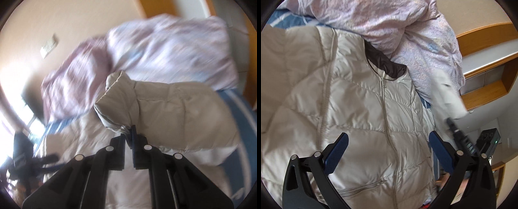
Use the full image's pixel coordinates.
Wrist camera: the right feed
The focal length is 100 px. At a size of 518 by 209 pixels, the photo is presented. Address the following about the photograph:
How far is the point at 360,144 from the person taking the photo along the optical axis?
0.460 feet

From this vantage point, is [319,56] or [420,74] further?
[420,74]

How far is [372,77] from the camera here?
0.249 meters

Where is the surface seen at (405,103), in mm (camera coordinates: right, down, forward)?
(55, -3, 339)

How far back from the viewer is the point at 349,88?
0.176 m

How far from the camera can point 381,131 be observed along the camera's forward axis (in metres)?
0.205

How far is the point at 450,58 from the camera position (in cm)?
36.2

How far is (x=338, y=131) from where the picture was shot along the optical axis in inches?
5.12

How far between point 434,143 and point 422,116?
333mm

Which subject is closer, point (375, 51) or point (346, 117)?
point (346, 117)

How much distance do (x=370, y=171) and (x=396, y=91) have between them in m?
0.249

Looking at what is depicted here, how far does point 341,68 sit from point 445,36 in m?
0.398

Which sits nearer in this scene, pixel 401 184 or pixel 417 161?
pixel 401 184

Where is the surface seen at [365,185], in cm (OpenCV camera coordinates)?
(-3.8, 12.6, 11.3)

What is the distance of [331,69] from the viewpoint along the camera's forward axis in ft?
0.511

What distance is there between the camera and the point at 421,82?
1.422ft

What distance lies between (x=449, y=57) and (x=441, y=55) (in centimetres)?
4.1
